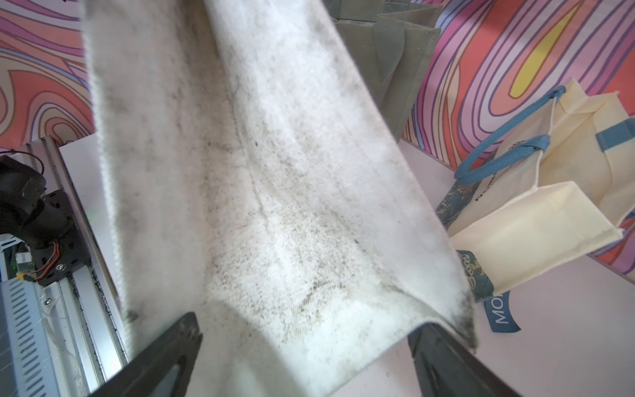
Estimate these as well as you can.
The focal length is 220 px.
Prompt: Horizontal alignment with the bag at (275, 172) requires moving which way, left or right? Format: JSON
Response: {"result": "left"}

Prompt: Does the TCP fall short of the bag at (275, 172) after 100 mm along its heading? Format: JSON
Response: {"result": false}

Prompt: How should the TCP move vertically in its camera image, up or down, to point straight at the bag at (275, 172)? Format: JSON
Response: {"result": "up"}

